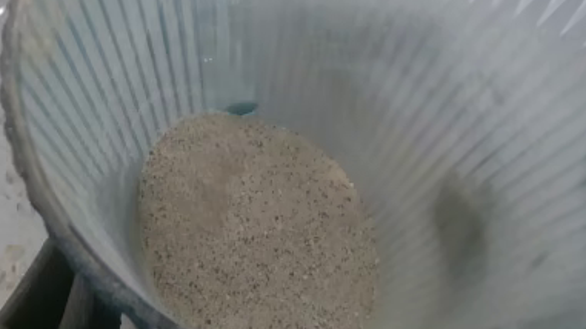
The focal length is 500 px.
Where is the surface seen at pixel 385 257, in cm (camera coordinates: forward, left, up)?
(16.1, -2.9, -3.0)

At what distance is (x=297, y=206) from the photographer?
168 millimetres

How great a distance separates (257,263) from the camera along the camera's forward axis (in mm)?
159

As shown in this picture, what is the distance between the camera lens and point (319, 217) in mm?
167

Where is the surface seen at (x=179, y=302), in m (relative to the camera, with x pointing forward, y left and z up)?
(0.151, 0.036, -0.043)

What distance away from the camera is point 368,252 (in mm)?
165

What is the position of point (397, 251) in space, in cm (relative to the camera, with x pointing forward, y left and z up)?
(15.6, -3.2, -2.7)

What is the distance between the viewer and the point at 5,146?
170mm

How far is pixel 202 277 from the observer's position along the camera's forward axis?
15.5 centimetres

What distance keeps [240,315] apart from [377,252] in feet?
0.16

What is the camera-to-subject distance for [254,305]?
0.503 ft

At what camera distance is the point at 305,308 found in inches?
6.09

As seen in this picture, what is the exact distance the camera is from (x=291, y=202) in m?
0.17
